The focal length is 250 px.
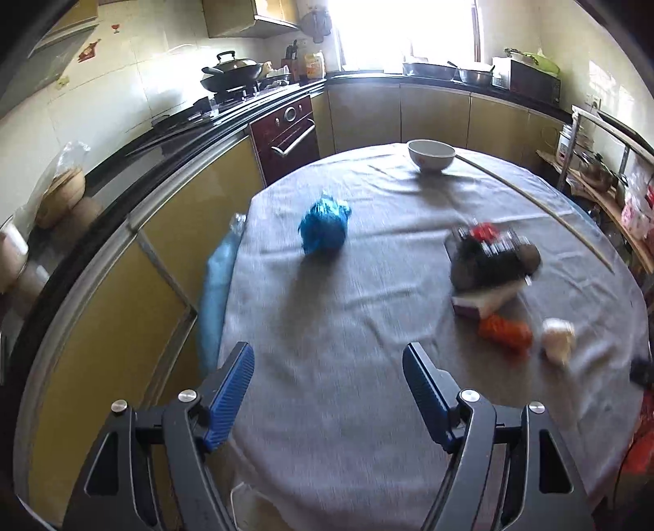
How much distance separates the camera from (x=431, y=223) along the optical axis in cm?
37.8

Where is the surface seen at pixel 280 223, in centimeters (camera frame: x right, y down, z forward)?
(-8.0, -10.0, 42.2)

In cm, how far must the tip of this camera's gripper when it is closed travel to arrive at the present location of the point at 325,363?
13.0

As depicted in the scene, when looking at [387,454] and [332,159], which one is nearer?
[387,454]

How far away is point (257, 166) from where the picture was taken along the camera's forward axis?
0.629 meters

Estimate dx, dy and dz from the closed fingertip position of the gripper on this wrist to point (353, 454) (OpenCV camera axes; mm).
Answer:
(24, 120, 56)

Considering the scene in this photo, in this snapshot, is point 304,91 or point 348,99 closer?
point 304,91

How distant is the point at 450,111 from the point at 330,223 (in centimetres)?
138.4

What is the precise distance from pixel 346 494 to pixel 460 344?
7.58 inches

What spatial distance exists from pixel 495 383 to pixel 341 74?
79.46 inches

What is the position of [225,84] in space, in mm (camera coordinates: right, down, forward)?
(-427, -825, 747)

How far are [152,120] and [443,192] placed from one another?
111.5 cm

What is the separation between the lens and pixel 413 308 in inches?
11.04

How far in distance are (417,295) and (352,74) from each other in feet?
5.462

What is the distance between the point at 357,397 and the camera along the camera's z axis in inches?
8.79

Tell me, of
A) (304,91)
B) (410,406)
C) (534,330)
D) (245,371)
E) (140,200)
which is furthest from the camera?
(304,91)

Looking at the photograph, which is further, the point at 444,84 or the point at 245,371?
the point at 444,84

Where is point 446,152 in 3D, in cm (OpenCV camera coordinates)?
(27.7, -29.9, 47.8)

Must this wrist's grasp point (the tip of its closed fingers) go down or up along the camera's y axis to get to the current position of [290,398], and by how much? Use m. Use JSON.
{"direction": "down", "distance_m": 0.081}

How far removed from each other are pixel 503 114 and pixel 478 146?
0.941 feet

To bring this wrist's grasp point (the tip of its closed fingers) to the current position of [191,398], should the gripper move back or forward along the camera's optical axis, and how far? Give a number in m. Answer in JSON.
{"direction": "back", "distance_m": 0.061}

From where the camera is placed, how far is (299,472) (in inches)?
6.98

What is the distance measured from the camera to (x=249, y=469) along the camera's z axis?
0.183 meters

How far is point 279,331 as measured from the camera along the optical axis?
0.926 ft

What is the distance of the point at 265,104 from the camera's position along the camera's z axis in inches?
23.58

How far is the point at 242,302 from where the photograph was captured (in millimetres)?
312

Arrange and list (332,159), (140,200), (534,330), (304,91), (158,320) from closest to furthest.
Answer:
1. (534,330)
2. (140,200)
3. (158,320)
4. (332,159)
5. (304,91)
